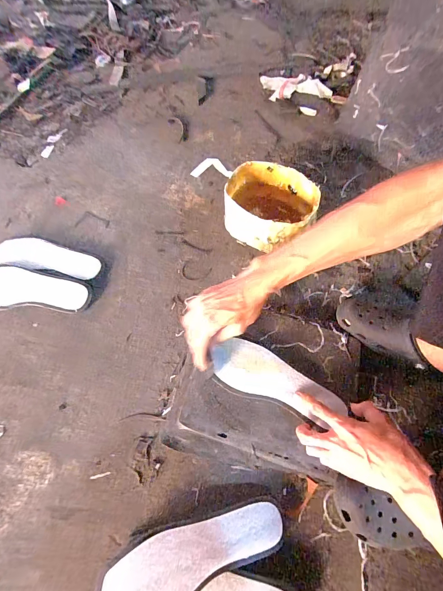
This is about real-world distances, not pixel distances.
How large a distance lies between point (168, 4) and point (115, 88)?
0.700 metres

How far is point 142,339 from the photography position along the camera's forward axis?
61.7cm

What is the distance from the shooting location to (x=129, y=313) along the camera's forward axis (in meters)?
0.642

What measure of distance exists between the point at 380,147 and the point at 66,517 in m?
1.022

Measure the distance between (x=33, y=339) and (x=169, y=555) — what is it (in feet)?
1.474

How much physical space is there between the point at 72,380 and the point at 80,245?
304 millimetres

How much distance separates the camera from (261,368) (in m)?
0.514

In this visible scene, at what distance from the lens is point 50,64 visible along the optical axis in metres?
0.993

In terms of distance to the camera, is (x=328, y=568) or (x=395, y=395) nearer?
(x=328, y=568)

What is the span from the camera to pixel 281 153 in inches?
34.13

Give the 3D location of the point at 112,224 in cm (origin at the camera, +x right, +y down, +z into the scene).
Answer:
(-24.8, -16.4, 73.6)

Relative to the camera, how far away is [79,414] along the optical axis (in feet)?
1.838

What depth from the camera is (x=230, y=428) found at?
49.5 centimetres

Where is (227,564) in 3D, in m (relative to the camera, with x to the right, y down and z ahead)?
(0.011, 0.364, 0.408)

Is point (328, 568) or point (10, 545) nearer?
point (328, 568)

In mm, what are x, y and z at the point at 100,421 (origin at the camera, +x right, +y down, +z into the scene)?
(-207, 221, 551)

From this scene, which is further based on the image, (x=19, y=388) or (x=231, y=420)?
(x=19, y=388)

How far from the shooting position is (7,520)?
49.8 cm

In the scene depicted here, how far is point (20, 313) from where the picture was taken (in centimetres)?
64.9

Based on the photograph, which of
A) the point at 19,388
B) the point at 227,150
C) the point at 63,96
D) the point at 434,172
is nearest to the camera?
the point at 434,172

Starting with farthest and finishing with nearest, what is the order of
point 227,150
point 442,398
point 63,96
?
1. point 63,96
2. point 227,150
3. point 442,398

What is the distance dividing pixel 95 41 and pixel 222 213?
751 mm

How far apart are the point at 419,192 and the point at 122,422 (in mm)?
566
